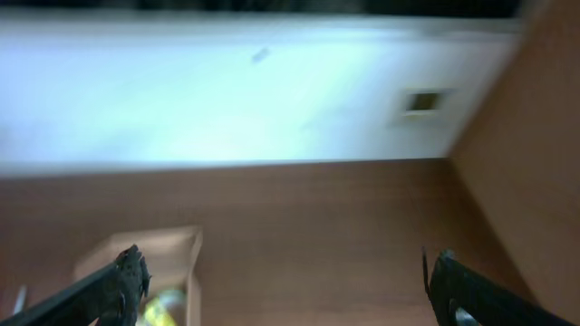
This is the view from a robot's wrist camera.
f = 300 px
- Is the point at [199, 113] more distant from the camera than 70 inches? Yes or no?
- No.
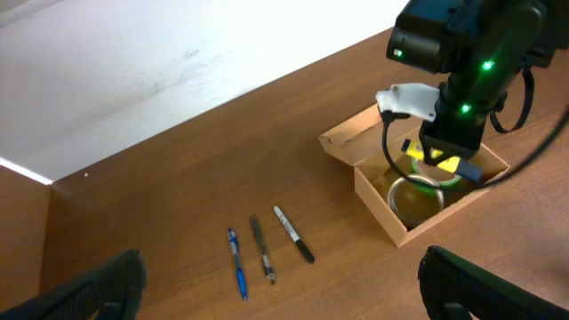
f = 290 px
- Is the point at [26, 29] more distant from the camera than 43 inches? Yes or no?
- No.
